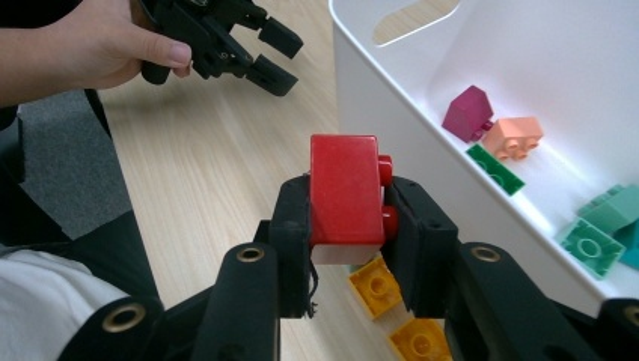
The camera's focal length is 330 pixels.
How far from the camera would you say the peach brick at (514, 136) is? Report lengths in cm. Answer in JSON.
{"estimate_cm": 25.6}
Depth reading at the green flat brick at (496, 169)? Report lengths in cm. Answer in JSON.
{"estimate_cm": 25.4}
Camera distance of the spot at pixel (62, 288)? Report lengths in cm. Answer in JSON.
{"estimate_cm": 27.8}
